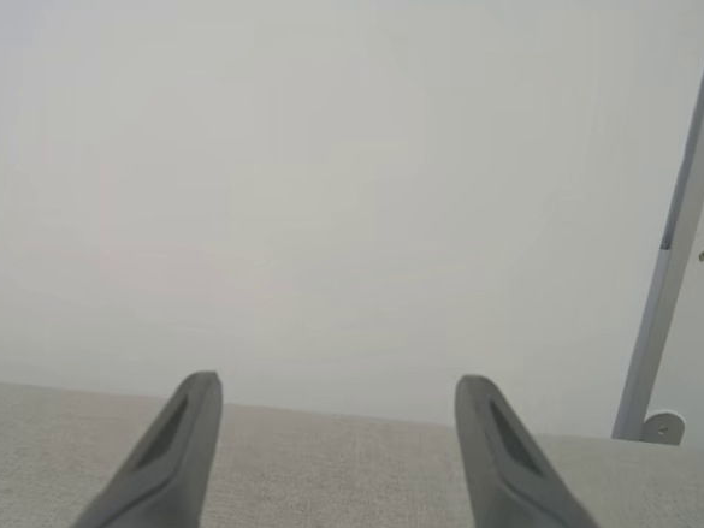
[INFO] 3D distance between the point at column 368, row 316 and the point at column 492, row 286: 119 millimetres.
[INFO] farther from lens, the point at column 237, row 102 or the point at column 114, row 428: The point at column 237, row 102.
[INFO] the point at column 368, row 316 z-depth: 577 millimetres.
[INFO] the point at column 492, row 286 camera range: 557 millimetres.
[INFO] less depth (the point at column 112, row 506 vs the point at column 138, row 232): The point at column 112, row 506.
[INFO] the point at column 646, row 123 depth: 498 millimetres.
